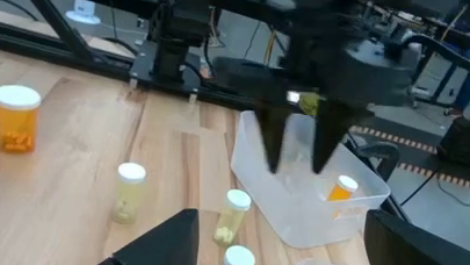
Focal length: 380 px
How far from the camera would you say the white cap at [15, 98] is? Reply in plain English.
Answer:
Maybe 15.5 inches.
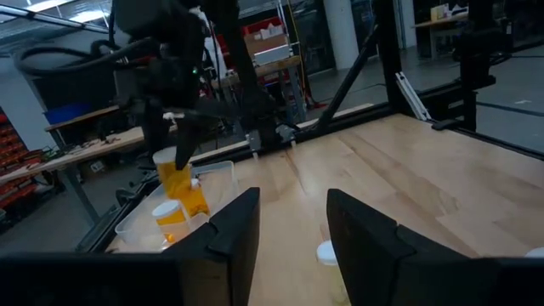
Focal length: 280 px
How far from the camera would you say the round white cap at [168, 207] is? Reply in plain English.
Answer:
Maybe 17.3 inches.
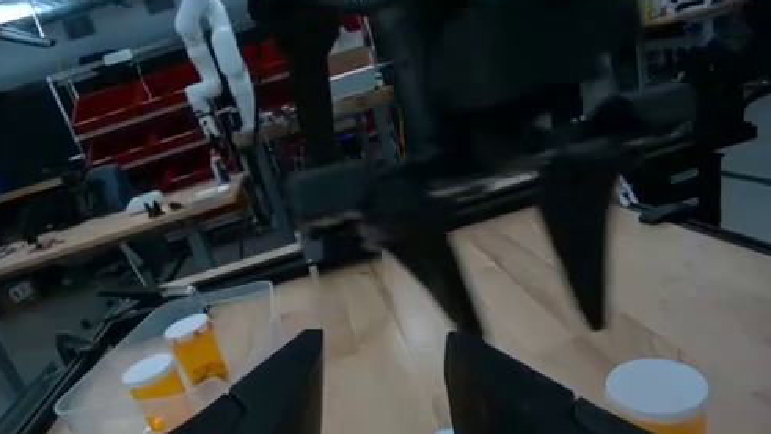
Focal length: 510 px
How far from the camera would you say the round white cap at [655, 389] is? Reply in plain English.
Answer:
Maybe 9.9 inches.
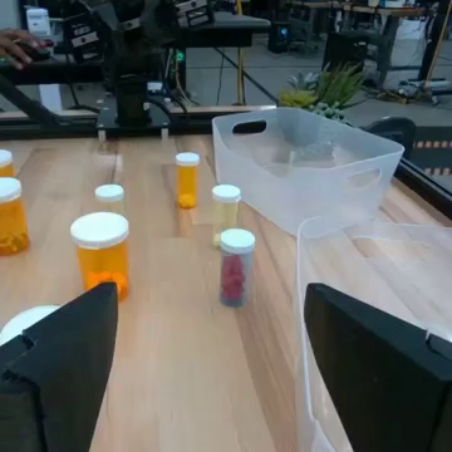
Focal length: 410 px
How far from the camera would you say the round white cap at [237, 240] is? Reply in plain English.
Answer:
Maybe 12.2 inches.
